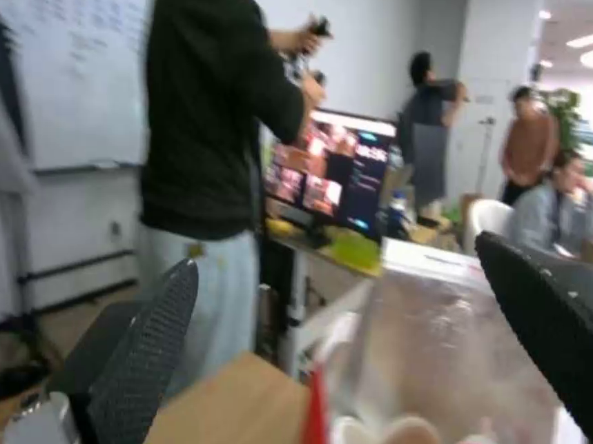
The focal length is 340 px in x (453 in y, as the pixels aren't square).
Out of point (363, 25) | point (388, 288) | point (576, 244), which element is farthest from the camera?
point (363, 25)

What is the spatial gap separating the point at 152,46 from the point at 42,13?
1489 millimetres

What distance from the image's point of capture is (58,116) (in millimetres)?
1970

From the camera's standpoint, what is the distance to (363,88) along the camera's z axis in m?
4.344

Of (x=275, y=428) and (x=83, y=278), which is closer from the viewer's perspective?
(x=275, y=428)

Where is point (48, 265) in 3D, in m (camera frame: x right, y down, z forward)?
(-1.615, 0.215, 2.211)

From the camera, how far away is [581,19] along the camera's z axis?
4.432 metres

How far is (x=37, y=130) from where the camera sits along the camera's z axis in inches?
75.54

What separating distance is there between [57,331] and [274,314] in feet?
4.698

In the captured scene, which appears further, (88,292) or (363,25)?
(363,25)

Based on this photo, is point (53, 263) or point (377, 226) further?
point (53, 263)

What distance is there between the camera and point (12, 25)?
68.47 inches

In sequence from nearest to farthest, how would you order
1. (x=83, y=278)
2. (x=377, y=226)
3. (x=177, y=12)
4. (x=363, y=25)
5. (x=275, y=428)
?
(x=275, y=428) < (x=177, y=12) < (x=377, y=226) < (x=83, y=278) < (x=363, y=25)

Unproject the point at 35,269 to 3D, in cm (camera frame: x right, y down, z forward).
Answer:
(-166.6, 23.1, 216.8)

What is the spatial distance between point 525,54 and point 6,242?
5.669 metres

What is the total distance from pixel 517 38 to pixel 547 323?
5.591 m

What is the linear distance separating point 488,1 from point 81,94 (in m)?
5.054

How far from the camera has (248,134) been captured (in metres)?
0.959

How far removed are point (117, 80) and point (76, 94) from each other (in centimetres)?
24.8

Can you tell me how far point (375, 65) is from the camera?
4.484m

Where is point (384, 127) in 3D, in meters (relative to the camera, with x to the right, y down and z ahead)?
(0.343, -0.275, 1.292)

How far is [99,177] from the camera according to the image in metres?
2.316

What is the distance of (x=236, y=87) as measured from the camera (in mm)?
794
